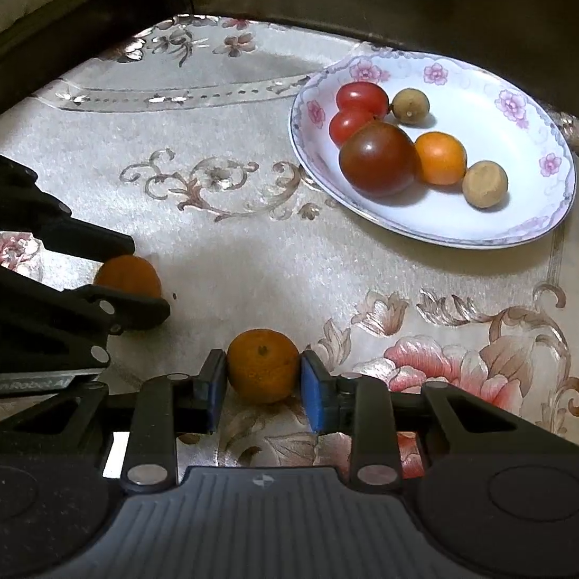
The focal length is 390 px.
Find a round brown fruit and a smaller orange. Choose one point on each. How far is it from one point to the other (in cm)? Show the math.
Round brown fruit: at (379, 160), depth ≈ 18.7 cm
Smaller orange: at (441, 153), depth ≈ 19.3 cm
Offset across the image ≈ 4.0 cm
Depth offset = 19.3 - 18.7 = 0.6 cm
Straight-line distance = sqrt(offset across the image^2 + depth offset^2) = sqrt(4.0^2 + 0.6^2) = 4.0 cm
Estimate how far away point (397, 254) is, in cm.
20.0
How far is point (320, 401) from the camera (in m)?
0.097
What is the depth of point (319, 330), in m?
0.183
